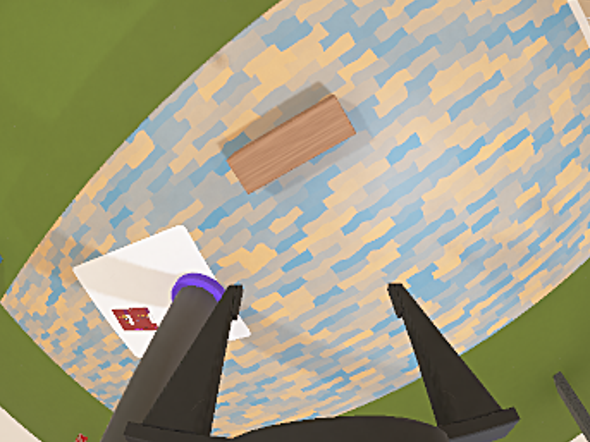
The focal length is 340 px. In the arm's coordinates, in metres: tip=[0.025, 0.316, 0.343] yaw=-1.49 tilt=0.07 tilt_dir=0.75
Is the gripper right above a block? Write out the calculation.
Block: pixel (291, 143)
Spot straight below the gripper: (313, 151)
Gap right in the picture ≈ -0.025 m
Gap up in the picture ≈ 0.019 m
Picture right, in the arm's axes = (cos(yaw), sin(yaw)) = (cos(-1.49), sin(-1.49)) = (0.081, -0.997)
Picture up, in the arm's axes = (-sin(yaw), cos(yaw)) = (0.997, 0.081)
Move = gap right × picture right + gap up × picture up = -0.025 × (0.081, -0.997) + 0.019 × (0.997, 0.081) = (0.017, 0.026) m
New position = tip + move = (0.025, 0.316) + (0.017, 0.026) = (0.042, 0.342) m
Length of the move = √(0.017² + 0.026²) = 0.031 m
Lined up (within 0.02 m)? 0.031 ≥ 0.02, so no
